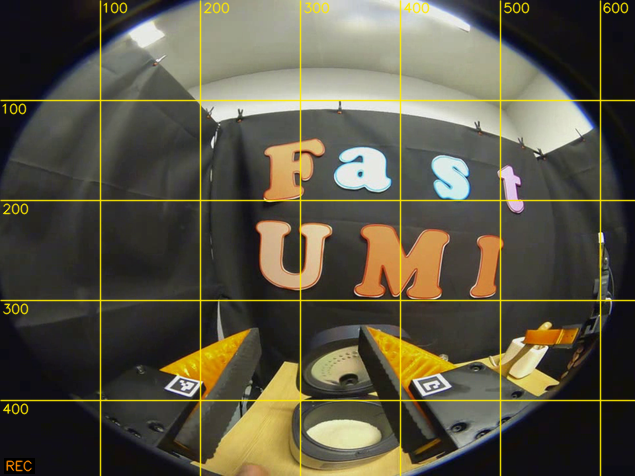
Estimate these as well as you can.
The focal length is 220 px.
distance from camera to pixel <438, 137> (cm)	78.3
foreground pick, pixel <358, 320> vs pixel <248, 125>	pixel <358, 320>
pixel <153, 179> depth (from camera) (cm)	54.9
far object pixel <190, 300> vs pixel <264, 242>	pixel <264, 242>
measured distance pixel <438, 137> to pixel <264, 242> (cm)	99.2
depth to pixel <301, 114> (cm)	90.6
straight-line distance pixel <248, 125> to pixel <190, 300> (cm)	101.7
